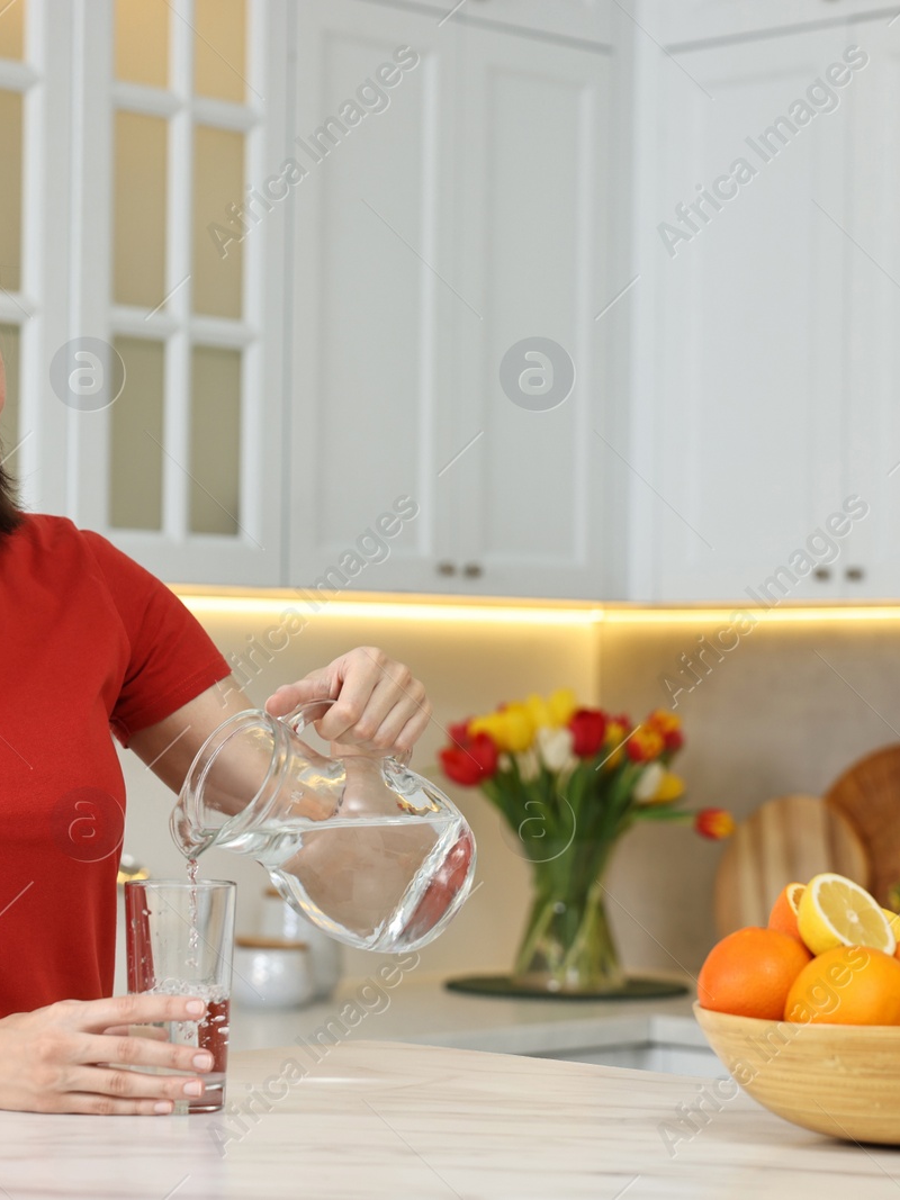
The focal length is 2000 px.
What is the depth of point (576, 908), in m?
3.094
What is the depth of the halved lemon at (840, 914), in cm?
112.9
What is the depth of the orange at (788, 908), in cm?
113.9
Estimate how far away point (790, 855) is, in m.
3.230
